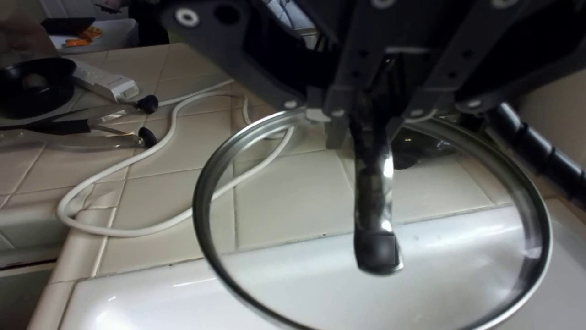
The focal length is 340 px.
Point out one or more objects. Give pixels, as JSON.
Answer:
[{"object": "black pan", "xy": [36, 87]}, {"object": "counter", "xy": [165, 197]}, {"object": "lid", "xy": [293, 270]}, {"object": "arched metal handle", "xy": [374, 206]}, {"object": "white cord", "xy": [137, 231]}]

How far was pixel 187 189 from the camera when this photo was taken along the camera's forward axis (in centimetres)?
40.9
